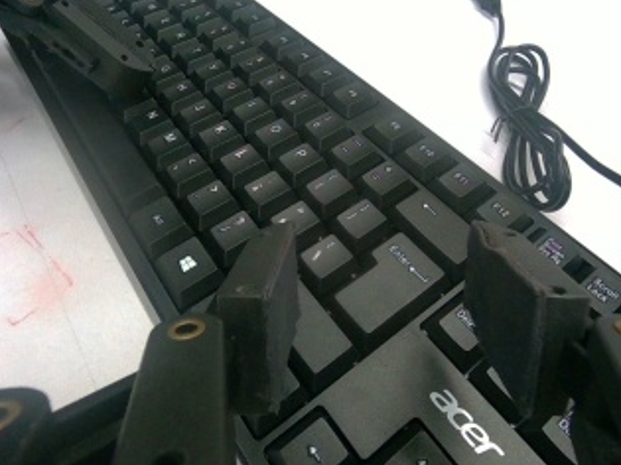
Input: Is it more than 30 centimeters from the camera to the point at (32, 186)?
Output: no
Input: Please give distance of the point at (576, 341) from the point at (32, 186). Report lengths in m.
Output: Close to 0.217 meters.
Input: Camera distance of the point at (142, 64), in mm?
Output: 196 millimeters.
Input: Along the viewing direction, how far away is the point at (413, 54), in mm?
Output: Roughly 248 millimeters from the viewpoint.
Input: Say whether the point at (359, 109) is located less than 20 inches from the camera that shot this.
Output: yes
